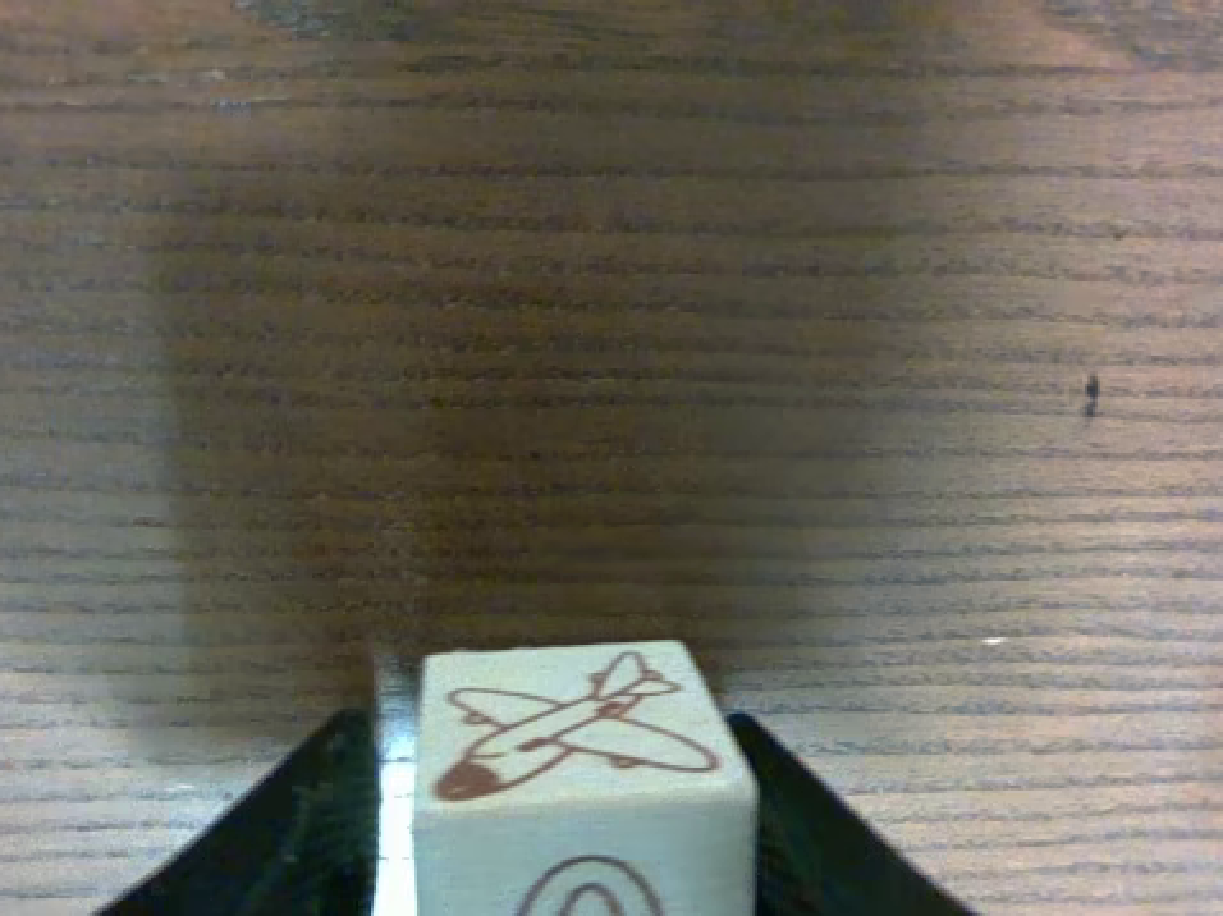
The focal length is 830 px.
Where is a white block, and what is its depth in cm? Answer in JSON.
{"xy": [584, 804], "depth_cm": 7.0}
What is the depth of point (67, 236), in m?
0.084
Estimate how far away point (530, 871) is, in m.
0.070
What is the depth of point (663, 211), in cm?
8.8
